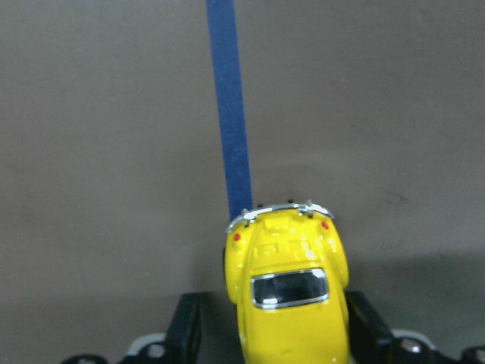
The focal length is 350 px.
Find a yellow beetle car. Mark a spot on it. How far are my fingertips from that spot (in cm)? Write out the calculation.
Where the fingertips would meet: pixel (270, 311), depth ≈ 16.0 cm
Yellow beetle car: pixel (286, 269), depth ≈ 11.7 cm
Forward = object depth − fingertip depth = 11.7 − 16.0 = -4.3 cm
Right of the fingertips ≈ 0.2 cm
Down from the fingertips ≈ -3.0 cm
Straight-line distance = √(forward² + right² + down²) = √((-4.3)² + 0.2² + (-3.0)²) = 5.2 cm
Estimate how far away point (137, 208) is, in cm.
14.7
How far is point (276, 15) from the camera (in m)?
0.127
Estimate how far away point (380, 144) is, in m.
0.138
